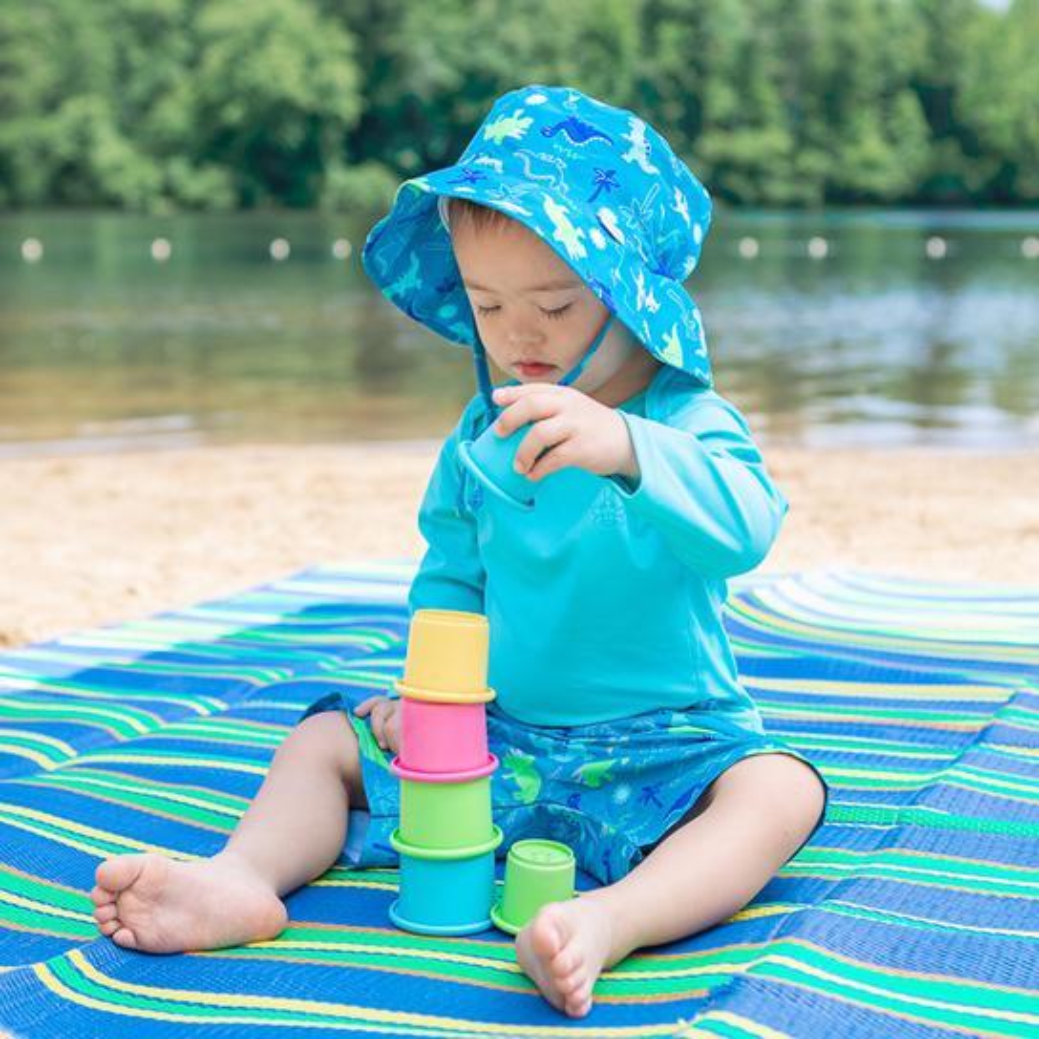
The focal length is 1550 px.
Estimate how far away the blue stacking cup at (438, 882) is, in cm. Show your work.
Opposite edges: (391, 842), (501, 842)
Physical size ~ 14.4 cm
Apparent size = 501 - 391 = 110 px
Depth = focal length * physical size / apparent size = 1550 * 14.4 / 110 = 202.9 cm
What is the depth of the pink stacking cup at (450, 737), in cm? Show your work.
Opposite edges: (397, 760), (492, 760)
Physical size ~ 12.4 cm
Apparent size = 492 - 397 = 95 px
Depth = focal length * physical size / apparent size = 1550 * 12.4 / 95 = 202.3 cm
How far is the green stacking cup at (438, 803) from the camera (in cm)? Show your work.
Opposite edges: (398, 809), (492, 809)
Physical size ~ 12.1 cm
Apparent size = 492 - 398 = 94 px
Depth = focal length * physical size / apparent size = 1550 * 12.1 / 94 = 199.5 cm
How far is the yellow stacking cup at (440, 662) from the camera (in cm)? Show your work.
Opposite edges: (398, 691), (492, 692)
Physical size ~ 12.1 cm
Apparent size = sqrt((492 - 398)**2 + (692 - 691)**2) = 94 px
Depth = focal length * physical size / apparent size = 1550 * 12.1 / 94 = 199.5 cm
